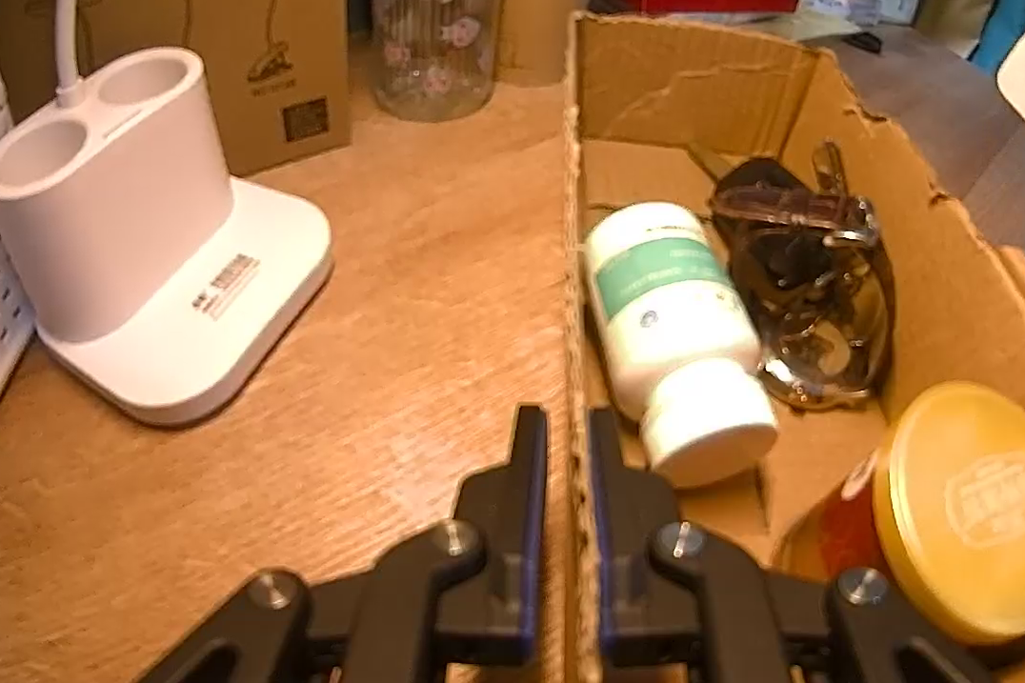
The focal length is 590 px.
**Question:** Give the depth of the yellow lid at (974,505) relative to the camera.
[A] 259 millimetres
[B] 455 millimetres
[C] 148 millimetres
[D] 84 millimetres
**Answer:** D

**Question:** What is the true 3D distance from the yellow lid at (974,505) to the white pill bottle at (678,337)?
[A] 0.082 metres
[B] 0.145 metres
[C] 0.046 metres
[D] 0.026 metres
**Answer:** A

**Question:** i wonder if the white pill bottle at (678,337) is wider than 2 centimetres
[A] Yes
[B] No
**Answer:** A

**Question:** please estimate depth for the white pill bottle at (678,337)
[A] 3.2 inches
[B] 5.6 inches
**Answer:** B

